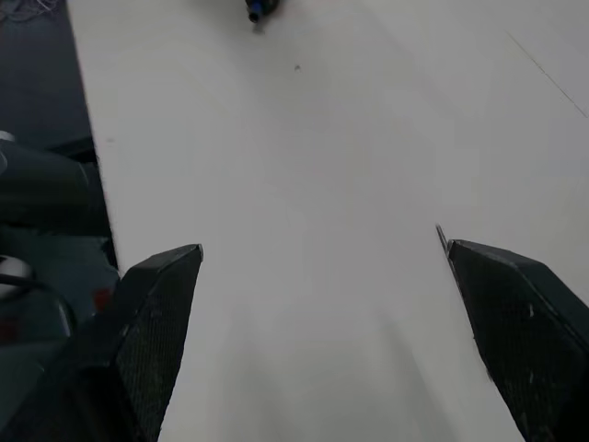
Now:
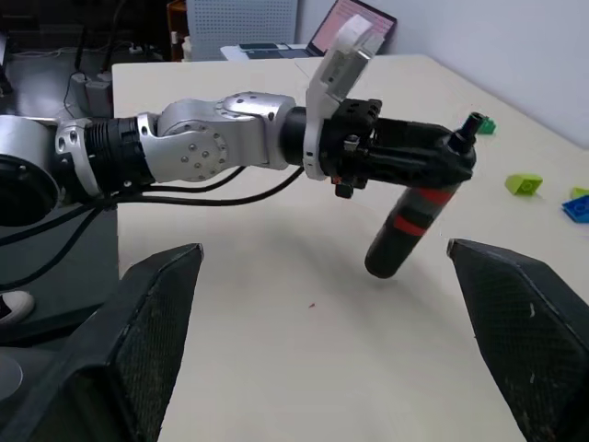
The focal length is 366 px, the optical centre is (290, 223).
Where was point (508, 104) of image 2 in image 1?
out of view
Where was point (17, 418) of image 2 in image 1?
on the gripper
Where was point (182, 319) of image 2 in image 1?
on the gripper
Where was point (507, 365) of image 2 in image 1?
on the gripper
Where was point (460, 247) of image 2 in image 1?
on the gripper
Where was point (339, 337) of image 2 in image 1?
[318, 83]
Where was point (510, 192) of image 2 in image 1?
out of view
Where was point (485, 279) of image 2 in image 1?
on the gripper
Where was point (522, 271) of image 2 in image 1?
on the gripper
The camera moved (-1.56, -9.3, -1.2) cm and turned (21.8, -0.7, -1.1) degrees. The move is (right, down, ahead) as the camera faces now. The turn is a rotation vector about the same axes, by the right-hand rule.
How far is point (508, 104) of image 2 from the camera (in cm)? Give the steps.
Same point in image 1: out of view, so can't triangulate
Estimated depth ≈ 75.4 cm
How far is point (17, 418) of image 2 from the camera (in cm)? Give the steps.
Same point in image 1: it moves with the camera, so can't triangulate
Estimated depth ≈ 5.0 cm
